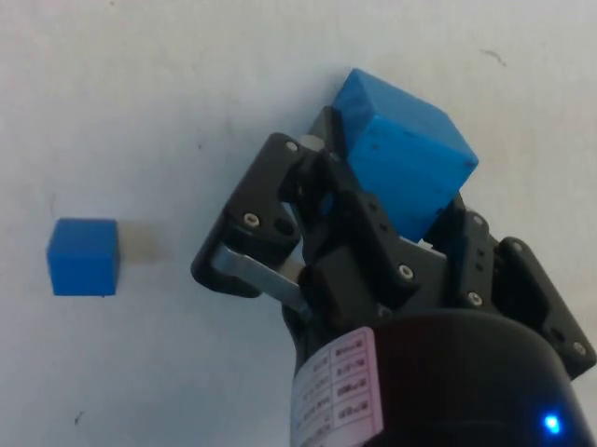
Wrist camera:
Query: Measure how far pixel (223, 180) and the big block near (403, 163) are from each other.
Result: 0.112 meters
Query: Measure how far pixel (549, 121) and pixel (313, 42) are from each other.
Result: 0.131 meters
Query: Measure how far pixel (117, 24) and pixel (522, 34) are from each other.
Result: 0.182 meters
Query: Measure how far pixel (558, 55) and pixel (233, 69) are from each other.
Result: 0.155 meters
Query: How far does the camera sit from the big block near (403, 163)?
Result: 0.213 meters
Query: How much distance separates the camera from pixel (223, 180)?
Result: 0.292 meters
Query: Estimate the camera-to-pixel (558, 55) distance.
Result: 0.273 meters
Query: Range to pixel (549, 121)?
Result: 0.294 meters
